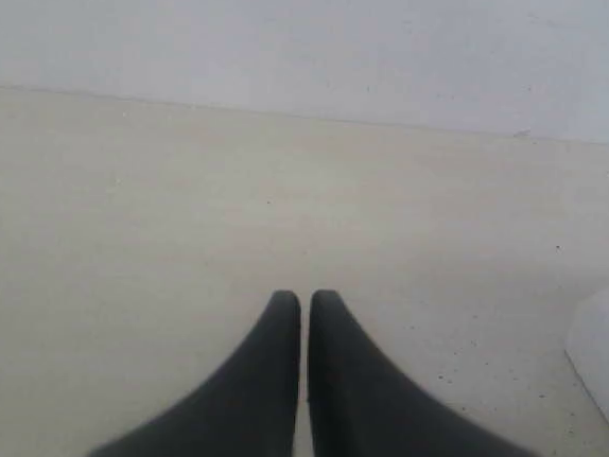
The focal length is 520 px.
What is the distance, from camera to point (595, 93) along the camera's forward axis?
2.235ft

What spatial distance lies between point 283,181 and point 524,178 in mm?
286

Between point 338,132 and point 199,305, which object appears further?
point 338,132

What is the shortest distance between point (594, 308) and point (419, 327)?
0.156m

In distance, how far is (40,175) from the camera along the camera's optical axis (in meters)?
0.494

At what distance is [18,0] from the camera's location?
1.933 ft

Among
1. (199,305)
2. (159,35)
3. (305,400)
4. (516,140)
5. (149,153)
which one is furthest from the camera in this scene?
(516,140)

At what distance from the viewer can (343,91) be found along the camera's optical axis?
66.7 centimetres

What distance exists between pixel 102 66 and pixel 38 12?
3.37 inches

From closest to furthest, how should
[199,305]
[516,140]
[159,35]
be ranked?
[199,305] < [159,35] < [516,140]

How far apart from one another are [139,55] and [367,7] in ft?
0.915

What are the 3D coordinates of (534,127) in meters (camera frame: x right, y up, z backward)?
(0.311, 0.137, -0.708)

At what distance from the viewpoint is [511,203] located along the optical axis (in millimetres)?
555

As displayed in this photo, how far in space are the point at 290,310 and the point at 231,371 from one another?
0.086 feet

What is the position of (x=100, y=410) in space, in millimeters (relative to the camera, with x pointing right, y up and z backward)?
(-115, -103, -301)

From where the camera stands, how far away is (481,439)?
62 mm

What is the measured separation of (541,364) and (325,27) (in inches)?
17.35

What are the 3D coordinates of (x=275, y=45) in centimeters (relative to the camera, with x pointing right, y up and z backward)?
(-3.5, 22.3, -62.9)

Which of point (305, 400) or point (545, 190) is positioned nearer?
point (305, 400)

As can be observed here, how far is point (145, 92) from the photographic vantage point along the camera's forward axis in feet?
2.166

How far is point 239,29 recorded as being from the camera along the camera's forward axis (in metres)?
0.616

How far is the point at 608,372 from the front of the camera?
1.112 ft

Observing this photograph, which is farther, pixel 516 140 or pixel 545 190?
pixel 516 140
